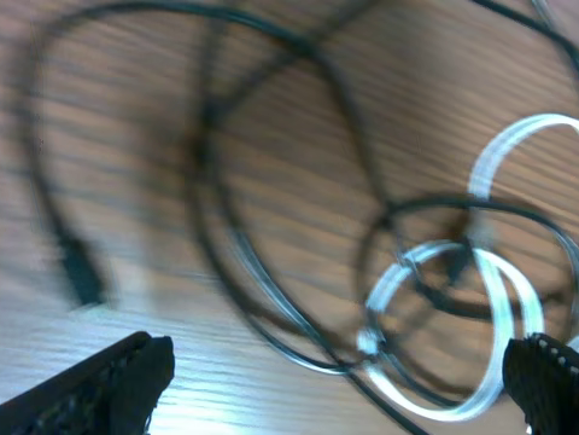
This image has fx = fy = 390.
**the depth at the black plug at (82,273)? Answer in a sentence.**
The range from the camera to the black plug at (82,273) is 0.143 m.

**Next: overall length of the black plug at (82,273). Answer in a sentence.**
In the real world, the longest dimension of the black plug at (82,273) is about 0.027 m.

